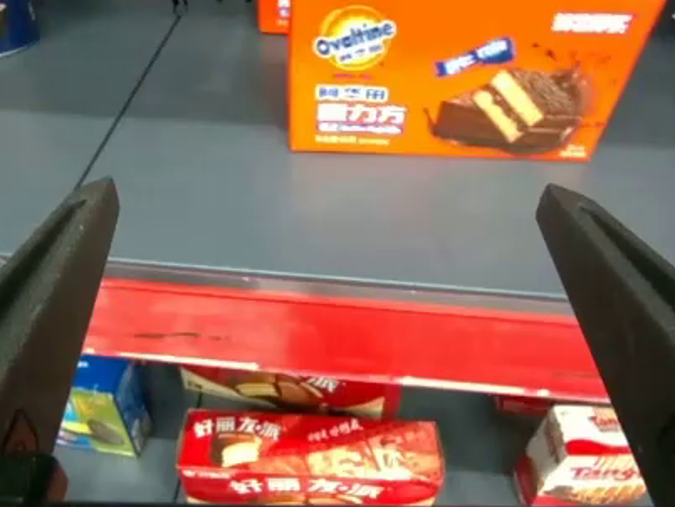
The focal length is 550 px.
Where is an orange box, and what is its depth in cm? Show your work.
Location: (460, 57)
Opposite edges: (289, 55), (635, 61)
Span in pixels = √((635 - 289)² + (61 - 55)²) = 346 px
Physical span ≈ 16.7 cm
Depth = focal length · physical span / span in pixels = 550 · 16.7 / 346 = 26.5 cm
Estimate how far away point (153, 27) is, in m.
0.435
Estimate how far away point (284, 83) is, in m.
0.372
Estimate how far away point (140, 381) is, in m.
0.567
